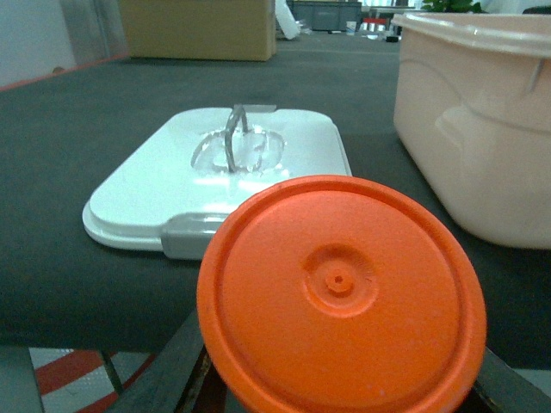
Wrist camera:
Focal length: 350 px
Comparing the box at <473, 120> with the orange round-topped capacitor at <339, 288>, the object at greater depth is the box.
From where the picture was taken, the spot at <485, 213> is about 245 mm away.
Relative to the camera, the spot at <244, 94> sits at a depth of 719 mm.
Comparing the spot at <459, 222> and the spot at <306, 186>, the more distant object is the spot at <459, 222>.
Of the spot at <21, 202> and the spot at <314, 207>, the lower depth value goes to the spot at <314, 207>.
